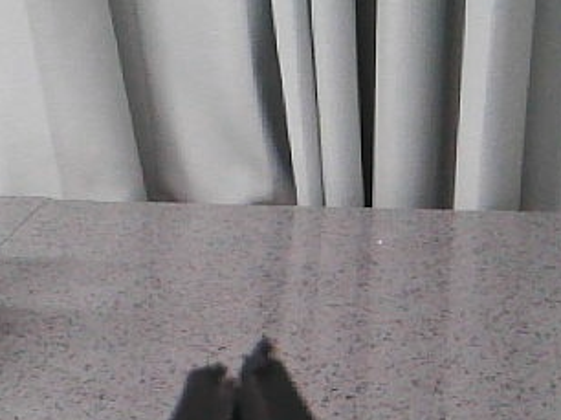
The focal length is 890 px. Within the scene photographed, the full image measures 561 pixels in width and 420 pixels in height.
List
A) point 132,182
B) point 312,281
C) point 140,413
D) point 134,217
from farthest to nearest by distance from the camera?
point 132,182, point 134,217, point 312,281, point 140,413

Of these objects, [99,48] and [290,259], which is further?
[99,48]

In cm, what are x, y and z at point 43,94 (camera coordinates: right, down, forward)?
(-17.4, -8.4, 64.8)

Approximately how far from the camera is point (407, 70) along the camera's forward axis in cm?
62.9

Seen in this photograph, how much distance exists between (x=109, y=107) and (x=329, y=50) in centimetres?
16.8

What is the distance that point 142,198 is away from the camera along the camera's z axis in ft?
2.266

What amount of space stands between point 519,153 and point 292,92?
0.168m

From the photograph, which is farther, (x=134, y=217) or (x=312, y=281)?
(x=134, y=217)

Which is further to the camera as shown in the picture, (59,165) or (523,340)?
(59,165)

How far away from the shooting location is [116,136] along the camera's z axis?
0.669 m

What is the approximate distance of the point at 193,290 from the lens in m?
0.520

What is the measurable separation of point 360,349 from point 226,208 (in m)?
0.226

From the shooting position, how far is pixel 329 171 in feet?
2.185

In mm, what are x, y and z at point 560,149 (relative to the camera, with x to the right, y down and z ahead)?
(200, -44, 653)

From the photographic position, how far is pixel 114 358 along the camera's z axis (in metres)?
0.443

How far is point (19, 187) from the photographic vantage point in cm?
68.4

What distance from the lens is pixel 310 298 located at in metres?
0.508

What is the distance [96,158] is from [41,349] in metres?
0.242

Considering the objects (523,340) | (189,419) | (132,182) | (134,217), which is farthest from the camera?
(132,182)

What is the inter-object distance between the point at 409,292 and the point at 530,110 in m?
0.209

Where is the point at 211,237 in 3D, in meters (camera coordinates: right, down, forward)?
(-0.046, 0.018, 0.598)

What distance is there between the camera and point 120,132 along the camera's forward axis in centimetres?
66.9

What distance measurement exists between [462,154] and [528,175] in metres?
0.057
